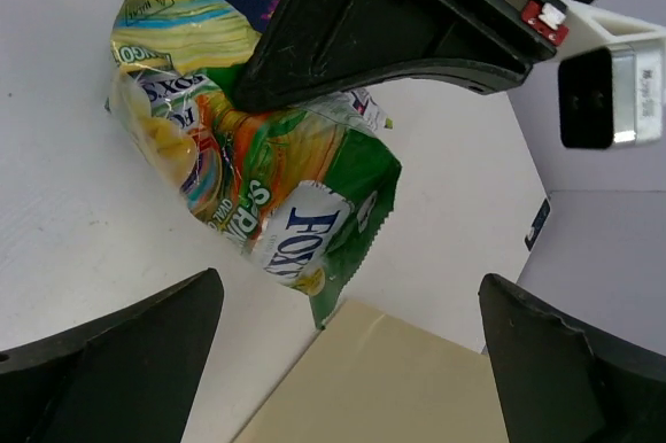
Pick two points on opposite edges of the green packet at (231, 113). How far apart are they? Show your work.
Real size ≈ 13.2 cm
Opposite edges: (119, 12), (372, 239)
Size in the image = sqrt((372 - 119)^2 + (239 - 12)^2) = 340 px
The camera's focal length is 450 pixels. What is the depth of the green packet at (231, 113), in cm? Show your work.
Depth = focal length * real size / size in the image = 450 * 13.2 / 340 = 17.5 cm
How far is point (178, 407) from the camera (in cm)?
11.8
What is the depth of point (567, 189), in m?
0.875
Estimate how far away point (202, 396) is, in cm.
40.0
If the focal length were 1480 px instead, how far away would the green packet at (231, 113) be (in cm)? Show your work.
Depth = focal length * real size / size in the image = 1480 * 13.2 / 340 = 57.5 cm
